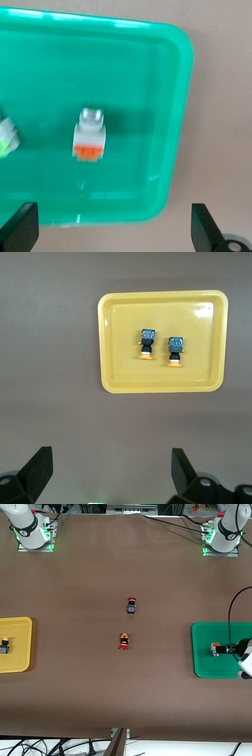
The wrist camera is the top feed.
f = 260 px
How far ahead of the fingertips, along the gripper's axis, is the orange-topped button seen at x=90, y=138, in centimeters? 13.5 centimeters
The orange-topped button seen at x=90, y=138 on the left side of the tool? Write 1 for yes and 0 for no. 1
